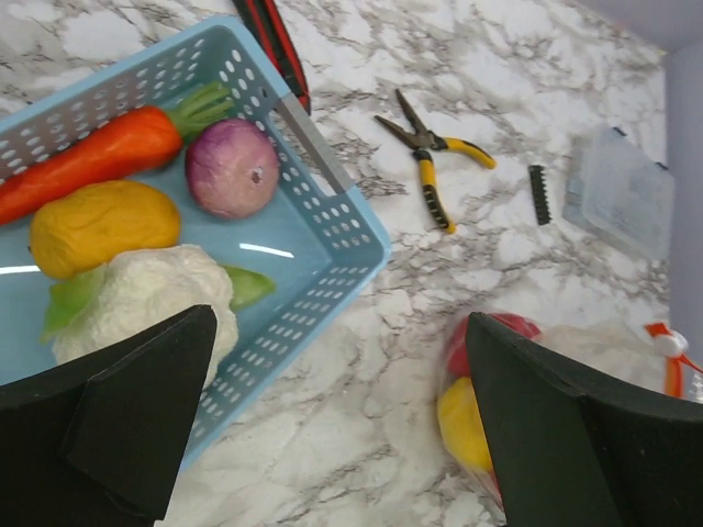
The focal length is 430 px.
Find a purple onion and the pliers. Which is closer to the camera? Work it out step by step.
Purple onion: at (231, 168), depth ≈ 29.8 cm
Pliers: at (427, 172), depth ≈ 45.4 cm
Comparison: 29.8 < 45.4
Closer: purple onion
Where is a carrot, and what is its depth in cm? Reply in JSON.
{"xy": [99, 159], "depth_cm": 28.3}
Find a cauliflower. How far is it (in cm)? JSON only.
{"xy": [143, 302], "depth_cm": 24.6}
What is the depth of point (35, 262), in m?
0.291
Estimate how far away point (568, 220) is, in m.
0.588
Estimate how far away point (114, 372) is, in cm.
8.9
